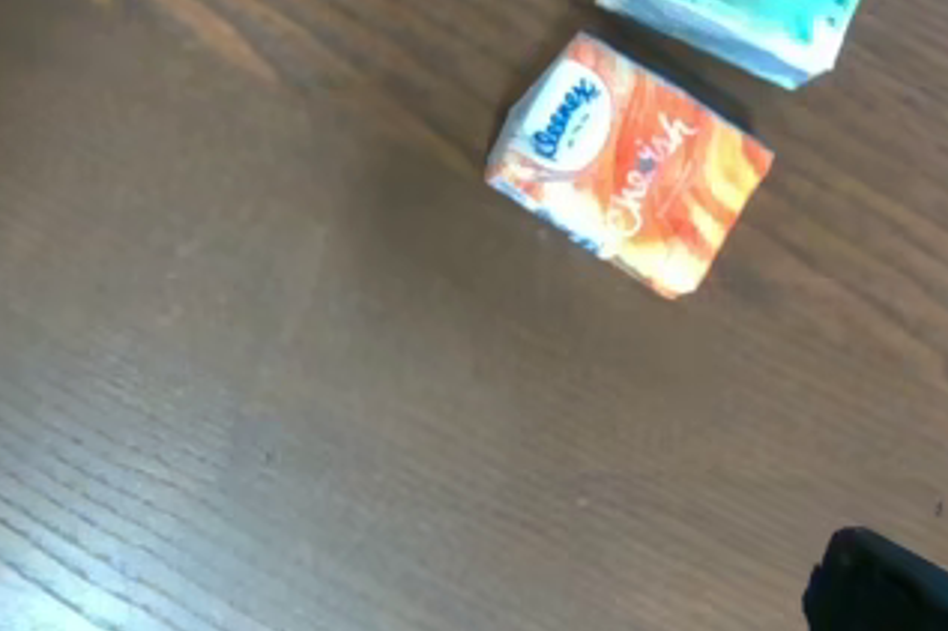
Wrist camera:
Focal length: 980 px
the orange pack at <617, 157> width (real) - 73 millimeters.
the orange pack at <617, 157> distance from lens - 299 millimeters.
